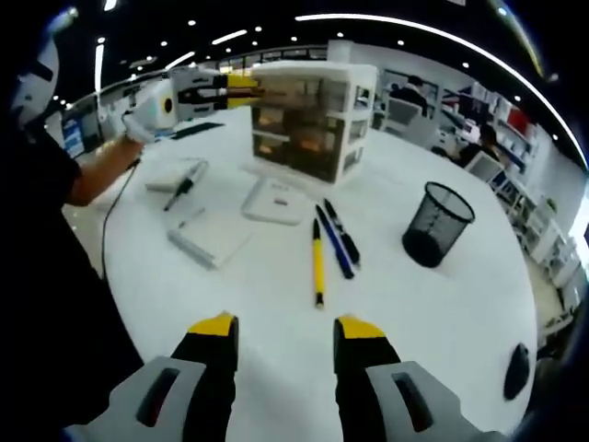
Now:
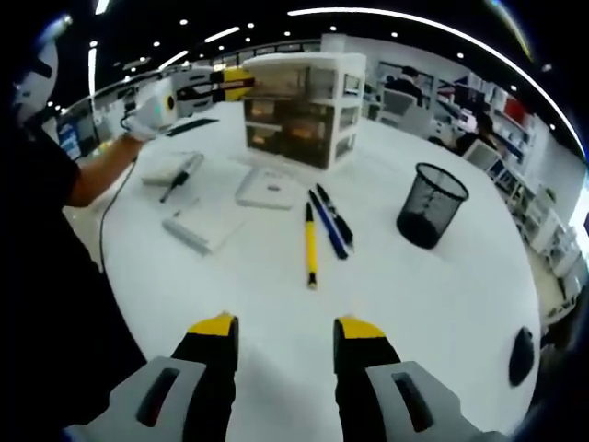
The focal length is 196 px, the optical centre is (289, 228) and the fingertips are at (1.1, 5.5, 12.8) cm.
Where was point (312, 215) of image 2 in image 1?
[319, 232]
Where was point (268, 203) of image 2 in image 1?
[275, 218]
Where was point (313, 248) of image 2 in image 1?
[320, 267]
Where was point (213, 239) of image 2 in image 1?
[219, 254]
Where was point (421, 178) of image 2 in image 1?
[430, 198]
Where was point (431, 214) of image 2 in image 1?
[436, 231]
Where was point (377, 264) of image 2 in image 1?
[383, 284]
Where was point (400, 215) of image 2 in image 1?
[406, 233]
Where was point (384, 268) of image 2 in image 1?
[389, 287]
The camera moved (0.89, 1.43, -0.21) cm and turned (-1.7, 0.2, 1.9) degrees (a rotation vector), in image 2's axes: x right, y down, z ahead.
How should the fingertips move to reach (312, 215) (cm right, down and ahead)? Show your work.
In image 1: (319, 232)
Lens distortion: small
With the camera's turn undone = (319, 232) rotated by (1.7, -0.2, -1.9) degrees = (318, 225)
Disparity in y = 225 - 215 = 10 px
Pixels from centre = 225 - 228 = -3 px
Depth = (focal length * move down - pixels from centre * move ahead) / disparity = (196 * 1.43 - (-3) * (-0.21)) / 10 = (280.28 - 0.63) / 10 = 279.65 / 10 = 28.0 cm
Right of the camera = (x - centre x) * depth / focal length = (312 - 289) * 28.0 / 196 = 3.3 cm
Down from the camera = (y - centre y) * depth / focal length = (215 - 228) * 28.0 / 196 = -1.9 cm
Offset = (right, down, depth) - fingertips = (3.3, -1.9, 28.0) - (1.1, 5.5, 12.8) = (2.2, -7.4, 15.2) cm
Is that point where the fingertips would close? no
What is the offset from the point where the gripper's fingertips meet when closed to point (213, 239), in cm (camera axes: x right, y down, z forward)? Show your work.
In image 1: (219, 254)
Lens distortion: too large to triangulate
Estimated depth ~ 23.6 cm
Right of the camera ~ -9.7 cm
Down from the camera ~ 1.4 cm
Offset = (right, down, depth) - fingertips = (-9.7, 1.4, 23.6) - (1.1, 5.5, 12.8) = (-10.8, -4.1, 10.8) cm
Is that point where the fingertips would close? no
